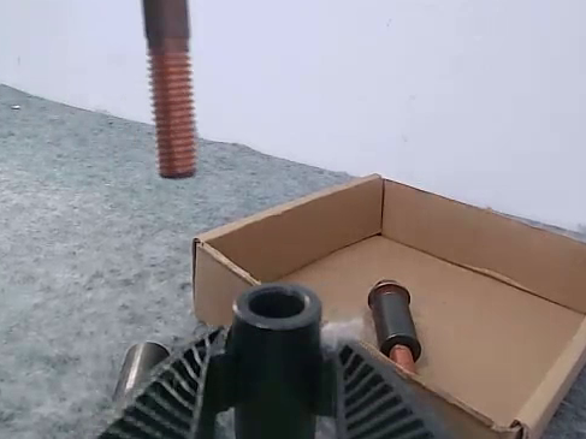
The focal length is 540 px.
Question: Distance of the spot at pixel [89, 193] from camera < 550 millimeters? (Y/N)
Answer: Y

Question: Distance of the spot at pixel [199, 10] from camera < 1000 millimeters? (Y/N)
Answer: Y

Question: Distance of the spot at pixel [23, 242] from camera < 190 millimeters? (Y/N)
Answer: N

